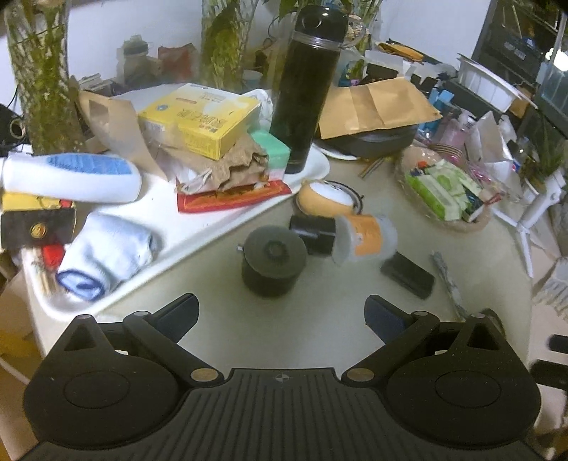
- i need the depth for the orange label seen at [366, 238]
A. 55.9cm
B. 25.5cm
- B
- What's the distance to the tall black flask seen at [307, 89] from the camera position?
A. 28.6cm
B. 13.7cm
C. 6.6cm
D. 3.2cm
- A
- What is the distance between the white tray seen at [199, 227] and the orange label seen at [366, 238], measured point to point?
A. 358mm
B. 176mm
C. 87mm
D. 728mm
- B
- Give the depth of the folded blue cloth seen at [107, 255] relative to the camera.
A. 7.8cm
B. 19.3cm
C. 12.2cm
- B
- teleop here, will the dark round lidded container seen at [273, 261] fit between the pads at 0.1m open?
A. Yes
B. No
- A
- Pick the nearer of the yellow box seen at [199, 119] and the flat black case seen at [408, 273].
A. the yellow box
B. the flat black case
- A
